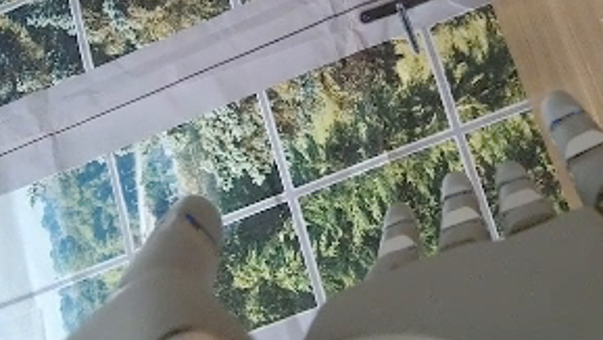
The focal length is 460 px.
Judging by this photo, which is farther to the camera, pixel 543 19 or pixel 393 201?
pixel 393 201

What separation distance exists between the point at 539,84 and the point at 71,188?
1.778 feet

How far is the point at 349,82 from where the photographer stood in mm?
520

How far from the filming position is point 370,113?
1.688ft

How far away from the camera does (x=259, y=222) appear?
0.545 m

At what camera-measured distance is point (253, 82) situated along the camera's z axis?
0.551 m

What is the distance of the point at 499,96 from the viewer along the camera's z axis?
1.578ft

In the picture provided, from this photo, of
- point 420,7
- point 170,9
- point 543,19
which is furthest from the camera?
point 170,9

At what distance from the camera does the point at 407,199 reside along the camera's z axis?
50.3 centimetres

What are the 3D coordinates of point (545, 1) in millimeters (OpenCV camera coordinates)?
(191, -121, 328)

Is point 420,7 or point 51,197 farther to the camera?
point 51,197

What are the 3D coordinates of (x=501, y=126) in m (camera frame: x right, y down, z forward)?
(0.222, -0.044, 0.481)

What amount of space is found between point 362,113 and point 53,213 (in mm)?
385

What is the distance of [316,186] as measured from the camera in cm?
52.9

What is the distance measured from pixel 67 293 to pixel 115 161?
0.483 feet

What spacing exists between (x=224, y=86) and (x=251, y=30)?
0.069m

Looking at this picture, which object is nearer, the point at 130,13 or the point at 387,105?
the point at 387,105

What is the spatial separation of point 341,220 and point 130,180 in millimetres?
256

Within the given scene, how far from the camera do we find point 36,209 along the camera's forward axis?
0.619 meters

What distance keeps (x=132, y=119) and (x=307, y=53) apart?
0.739 feet

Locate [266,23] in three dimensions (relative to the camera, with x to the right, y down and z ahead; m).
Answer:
(-0.038, -0.160, 0.549)

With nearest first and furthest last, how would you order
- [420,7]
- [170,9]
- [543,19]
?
1. [543,19]
2. [420,7]
3. [170,9]

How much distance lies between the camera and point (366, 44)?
0.516m
